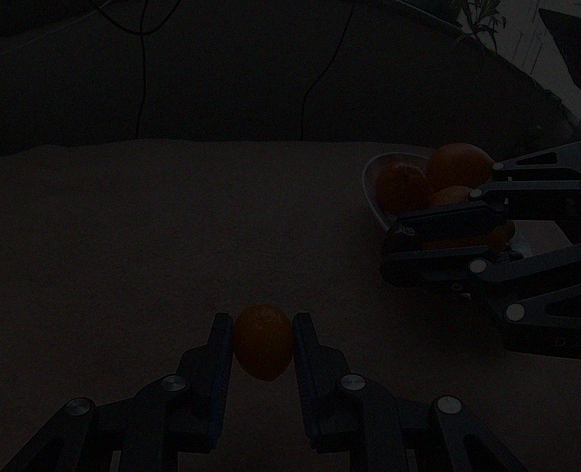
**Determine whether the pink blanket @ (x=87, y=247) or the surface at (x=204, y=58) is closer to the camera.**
the pink blanket @ (x=87, y=247)

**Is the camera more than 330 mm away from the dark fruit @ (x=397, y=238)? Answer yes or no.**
no

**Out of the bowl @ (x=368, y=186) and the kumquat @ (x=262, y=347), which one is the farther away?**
the bowl

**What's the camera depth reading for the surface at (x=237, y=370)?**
around 145 mm

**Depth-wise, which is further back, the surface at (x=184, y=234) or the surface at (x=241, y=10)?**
the surface at (x=241, y=10)

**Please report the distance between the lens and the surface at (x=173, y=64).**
around 340 mm

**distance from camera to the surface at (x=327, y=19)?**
around 364 mm

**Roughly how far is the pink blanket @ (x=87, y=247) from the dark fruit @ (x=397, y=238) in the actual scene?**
around 182 mm

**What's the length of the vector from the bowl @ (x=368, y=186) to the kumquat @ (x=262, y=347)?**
around 170 mm

